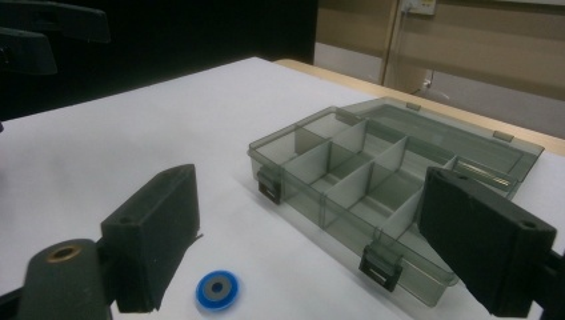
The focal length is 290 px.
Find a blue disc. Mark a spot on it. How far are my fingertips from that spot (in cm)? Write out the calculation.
Where the fingertips would meet: at (304, 176), depth ~ 11.2 cm
Blue disc: at (219, 287), depth ~ 20.2 cm
Forward = object depth - fingertip depth = 20.2 - 11.2 = 9.0 cm
Right of the fingertips ~ -5.3 cm
Down from the fingertips ~ 8.2 cm
Distance = sqrt(forward**2 + right**2 + down**2) = sqrt(9.0**2 + (-5.3)**2 + 8.2**2) = 13.3 cm
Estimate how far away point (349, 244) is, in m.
0.22
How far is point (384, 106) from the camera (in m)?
0.42
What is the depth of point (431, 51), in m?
1.43
